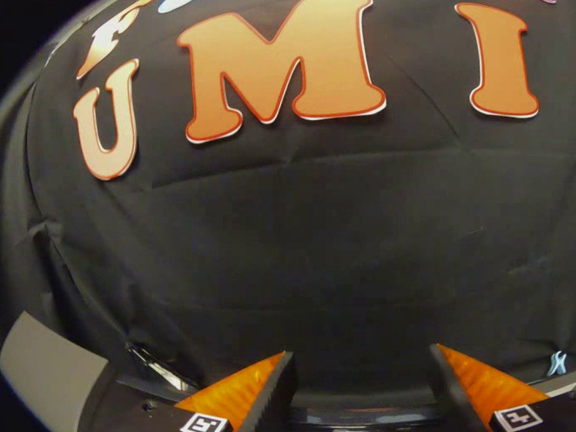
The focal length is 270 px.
(1) Which would the camera see as farther away: the point at (213, 306) or the point at (341, 46)?
Solution: the point at (213, 306)
(2) The point at (412, 103) — depth? Round it.
Solution: 0.41 metres
(3) is the point at (463, 377) behind the point at (480, 204) depth-wise
Answer yes or no.
Solution: no
(4) What depth does the camera see the point at (242, 233) at? Round it.
Solution: 0.59 metres
(5) Kindly provide the distance between the point at (480, 204) and the point at (213, 306). Round it.
Solution: 0.74 metres
